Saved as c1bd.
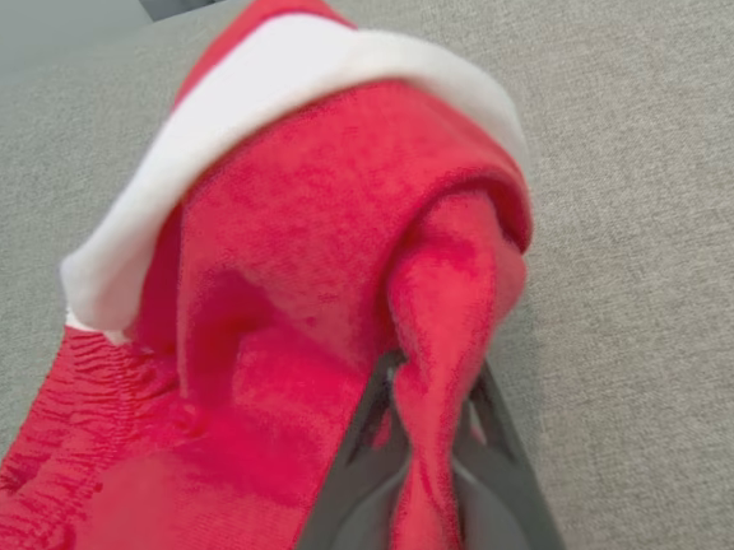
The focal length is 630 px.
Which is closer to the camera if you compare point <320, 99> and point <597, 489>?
point <320, 99>
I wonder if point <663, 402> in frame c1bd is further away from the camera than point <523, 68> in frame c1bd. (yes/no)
No.
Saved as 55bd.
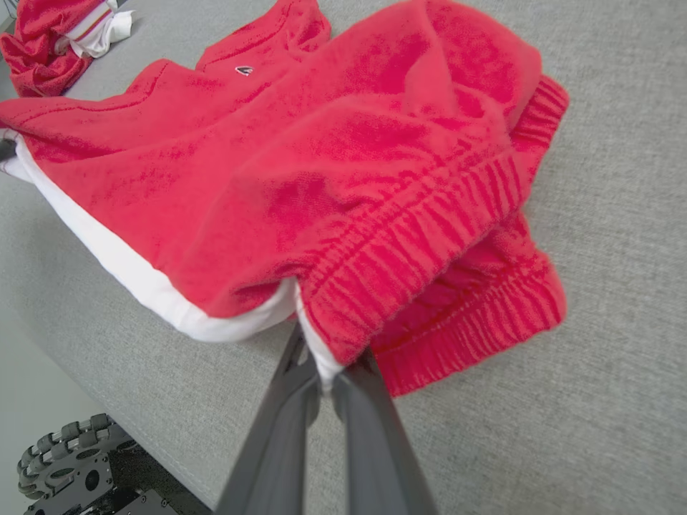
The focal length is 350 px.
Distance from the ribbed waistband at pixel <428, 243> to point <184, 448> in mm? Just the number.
161
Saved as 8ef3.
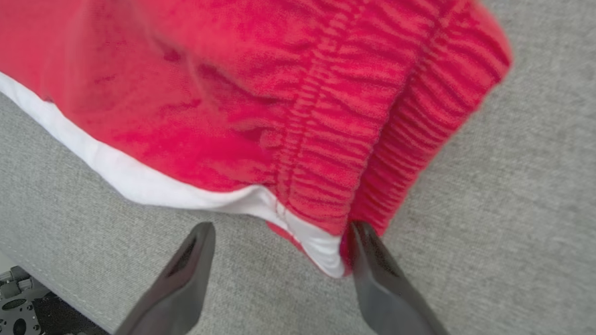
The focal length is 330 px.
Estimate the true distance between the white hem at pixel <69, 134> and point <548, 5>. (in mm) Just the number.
208
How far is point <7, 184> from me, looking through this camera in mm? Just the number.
182
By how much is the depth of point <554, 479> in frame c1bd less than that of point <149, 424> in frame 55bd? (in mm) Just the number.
26
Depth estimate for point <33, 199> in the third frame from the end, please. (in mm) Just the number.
277
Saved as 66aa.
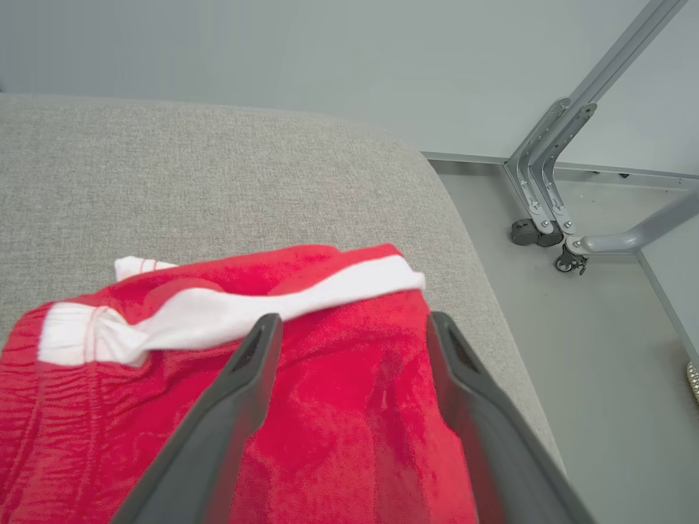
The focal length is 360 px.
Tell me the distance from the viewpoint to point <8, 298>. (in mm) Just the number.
148
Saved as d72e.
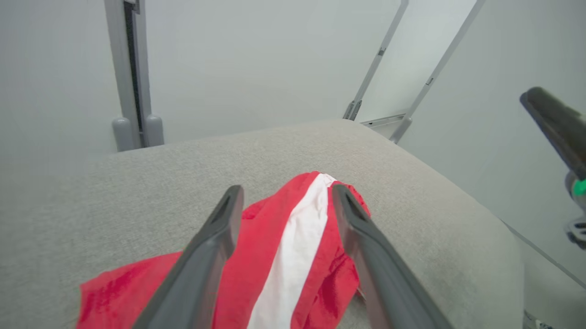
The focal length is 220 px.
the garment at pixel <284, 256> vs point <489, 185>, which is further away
point <489, 185>
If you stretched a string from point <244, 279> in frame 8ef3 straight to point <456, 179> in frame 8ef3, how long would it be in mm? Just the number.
80
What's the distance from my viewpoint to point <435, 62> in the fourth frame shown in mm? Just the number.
596
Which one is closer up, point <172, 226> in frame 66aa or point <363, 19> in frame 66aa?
point <172, 226> in frame 66aa
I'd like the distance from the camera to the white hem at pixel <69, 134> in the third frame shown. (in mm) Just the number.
163
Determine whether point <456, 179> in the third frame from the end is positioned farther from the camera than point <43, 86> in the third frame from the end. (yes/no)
No.
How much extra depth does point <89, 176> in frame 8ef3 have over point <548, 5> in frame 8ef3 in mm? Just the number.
44
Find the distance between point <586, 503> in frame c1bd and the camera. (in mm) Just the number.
144
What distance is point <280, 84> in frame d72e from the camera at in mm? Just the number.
772
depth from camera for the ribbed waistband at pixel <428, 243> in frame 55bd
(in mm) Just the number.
82
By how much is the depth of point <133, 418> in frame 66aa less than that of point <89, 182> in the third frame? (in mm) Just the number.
51
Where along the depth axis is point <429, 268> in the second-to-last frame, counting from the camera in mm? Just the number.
239
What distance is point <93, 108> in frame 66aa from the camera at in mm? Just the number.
229
